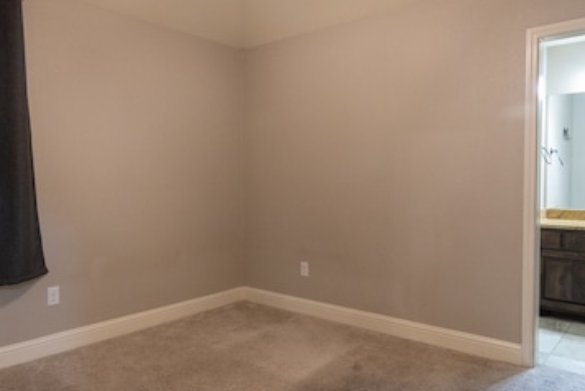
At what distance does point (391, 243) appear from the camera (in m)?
3.40

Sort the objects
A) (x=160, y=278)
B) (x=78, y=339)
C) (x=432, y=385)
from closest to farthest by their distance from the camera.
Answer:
(x=432, y=385) < (x=78, y=339) < (x=160, y=278)

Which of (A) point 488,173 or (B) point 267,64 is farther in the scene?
(B) point 267,64

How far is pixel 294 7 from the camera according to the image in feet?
12.1

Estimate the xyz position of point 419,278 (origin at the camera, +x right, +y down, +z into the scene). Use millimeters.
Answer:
(896, 591, 3265)

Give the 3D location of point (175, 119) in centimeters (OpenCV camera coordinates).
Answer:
(-96, -62, 366)

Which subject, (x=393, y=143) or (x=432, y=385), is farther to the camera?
(x=393, y=143)

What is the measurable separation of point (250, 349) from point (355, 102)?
1977mm

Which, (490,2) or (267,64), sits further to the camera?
(267,64)

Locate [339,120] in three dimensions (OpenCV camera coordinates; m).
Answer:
(0.36, -0.59, 3.63)

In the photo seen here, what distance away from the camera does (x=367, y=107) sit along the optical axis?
346 cm

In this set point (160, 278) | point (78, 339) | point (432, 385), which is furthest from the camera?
point (160, 278)

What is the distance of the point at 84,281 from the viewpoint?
309cm

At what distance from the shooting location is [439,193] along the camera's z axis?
315cm

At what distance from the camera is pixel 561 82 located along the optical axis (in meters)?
4.31

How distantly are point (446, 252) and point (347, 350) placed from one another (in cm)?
95

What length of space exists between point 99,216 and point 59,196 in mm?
323

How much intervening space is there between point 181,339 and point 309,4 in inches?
108

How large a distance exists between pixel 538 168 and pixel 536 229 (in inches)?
14.4

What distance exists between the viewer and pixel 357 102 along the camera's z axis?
3518 mm

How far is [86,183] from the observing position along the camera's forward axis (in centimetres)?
308

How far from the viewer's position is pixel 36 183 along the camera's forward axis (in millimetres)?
2809

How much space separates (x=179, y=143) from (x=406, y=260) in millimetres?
2009
